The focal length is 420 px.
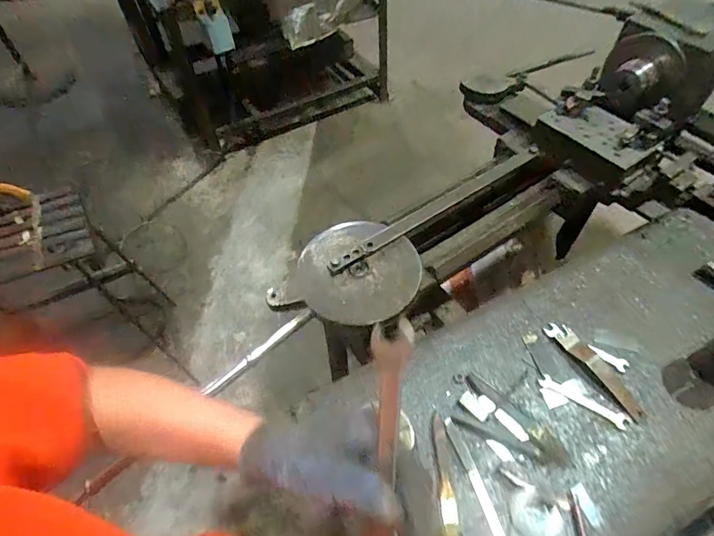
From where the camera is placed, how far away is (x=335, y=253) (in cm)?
66.3

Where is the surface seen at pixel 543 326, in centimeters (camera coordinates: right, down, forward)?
(27.6, 8.6, 62.7)

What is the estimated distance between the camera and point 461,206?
0.75 metres

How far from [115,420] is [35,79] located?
7.912ft

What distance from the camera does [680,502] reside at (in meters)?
0.50

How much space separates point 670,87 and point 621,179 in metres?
0.29

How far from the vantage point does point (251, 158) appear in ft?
6.84

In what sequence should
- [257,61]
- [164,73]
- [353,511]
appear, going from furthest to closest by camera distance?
[257,61], [164,73], [353,511]

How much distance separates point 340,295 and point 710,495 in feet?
1.68

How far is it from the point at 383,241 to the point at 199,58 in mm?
1766

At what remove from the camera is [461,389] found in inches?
22.37

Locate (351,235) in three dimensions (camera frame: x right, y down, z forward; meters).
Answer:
(-0.010, -0.052, 0.691)

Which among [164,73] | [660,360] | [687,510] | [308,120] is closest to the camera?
[687,510]

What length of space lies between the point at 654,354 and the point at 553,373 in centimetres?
15.3

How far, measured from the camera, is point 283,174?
81.09 inches

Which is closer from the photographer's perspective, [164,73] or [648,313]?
[648,313]

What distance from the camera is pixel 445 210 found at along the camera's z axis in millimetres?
723

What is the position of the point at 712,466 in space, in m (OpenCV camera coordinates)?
(0.431, 0.241, 0.515)

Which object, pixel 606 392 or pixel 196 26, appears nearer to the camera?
pixel 606 392

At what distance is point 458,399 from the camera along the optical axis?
56.2 centimetres

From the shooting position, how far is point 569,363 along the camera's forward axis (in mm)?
587

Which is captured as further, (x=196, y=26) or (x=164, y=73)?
(x=164, y=73)

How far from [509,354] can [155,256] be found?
5.522 feet
